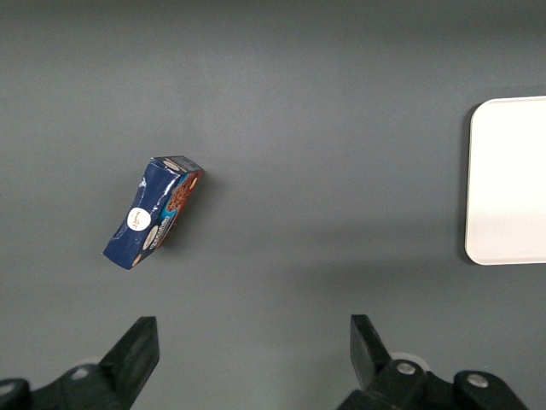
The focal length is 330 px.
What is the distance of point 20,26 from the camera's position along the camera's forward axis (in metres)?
0.45

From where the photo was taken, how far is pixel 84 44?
449 millimetres

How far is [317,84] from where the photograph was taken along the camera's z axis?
45.9 cm

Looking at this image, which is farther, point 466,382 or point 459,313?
point 459,313

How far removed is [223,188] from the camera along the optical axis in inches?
19.31

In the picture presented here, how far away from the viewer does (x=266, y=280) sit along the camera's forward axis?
0.53 metres

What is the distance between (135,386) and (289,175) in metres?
0.39

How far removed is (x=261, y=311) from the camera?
54.2 centimetres

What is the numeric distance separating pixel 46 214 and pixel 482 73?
0.67 metres

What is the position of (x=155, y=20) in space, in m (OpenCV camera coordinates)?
(-0.162, -0.255, 0.444)

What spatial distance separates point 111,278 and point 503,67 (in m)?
0.66

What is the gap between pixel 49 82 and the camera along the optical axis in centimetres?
45.7

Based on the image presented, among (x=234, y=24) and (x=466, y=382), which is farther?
(x=234, y=24)

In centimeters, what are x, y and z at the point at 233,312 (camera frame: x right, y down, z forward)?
(-6.8, 16.6, 53.5)

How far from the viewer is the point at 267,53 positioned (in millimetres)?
452

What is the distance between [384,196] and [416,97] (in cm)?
14.7

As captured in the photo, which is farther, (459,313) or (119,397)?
(459,313)
